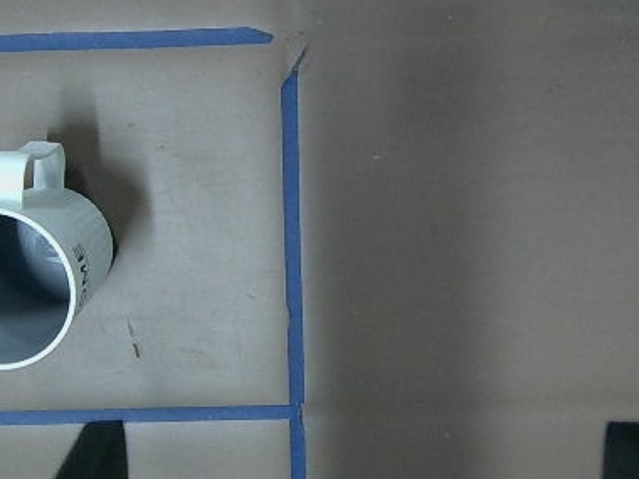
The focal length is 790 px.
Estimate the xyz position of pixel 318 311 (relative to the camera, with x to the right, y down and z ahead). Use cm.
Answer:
(-0.1, 4.6, 50.4)

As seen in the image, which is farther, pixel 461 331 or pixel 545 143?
pixel 461 331

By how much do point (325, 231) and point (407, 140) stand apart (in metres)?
0.076

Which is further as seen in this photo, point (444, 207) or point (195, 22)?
point (444, 207)

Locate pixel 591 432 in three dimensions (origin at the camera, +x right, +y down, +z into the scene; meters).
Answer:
(0.177, 0.126, 0.528)

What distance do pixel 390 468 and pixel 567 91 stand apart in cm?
26.8

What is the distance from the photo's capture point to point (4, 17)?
0.452m

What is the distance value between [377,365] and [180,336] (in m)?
0.128

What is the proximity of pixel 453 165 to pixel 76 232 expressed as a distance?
0.225 m

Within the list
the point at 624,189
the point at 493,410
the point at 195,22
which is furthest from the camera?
the point at 493,410

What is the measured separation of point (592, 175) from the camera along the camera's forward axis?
0.483 metres

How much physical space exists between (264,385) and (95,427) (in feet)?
1.273

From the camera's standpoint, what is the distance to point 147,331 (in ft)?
1.662

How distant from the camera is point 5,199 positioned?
39.4 centimetres

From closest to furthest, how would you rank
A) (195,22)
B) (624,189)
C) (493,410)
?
(195,22) < (624,189) < (493,410)

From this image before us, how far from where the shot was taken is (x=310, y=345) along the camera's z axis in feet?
1.674

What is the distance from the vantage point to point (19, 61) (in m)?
0.459

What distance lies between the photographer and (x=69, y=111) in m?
0.468

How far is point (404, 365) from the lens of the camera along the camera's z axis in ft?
1.688

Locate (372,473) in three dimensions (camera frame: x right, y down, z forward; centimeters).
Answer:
(3.5, 15.5, 53.4)

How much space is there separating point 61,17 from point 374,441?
33.2 centimetres

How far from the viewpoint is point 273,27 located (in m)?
0.457

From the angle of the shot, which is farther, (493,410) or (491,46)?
(493,410)
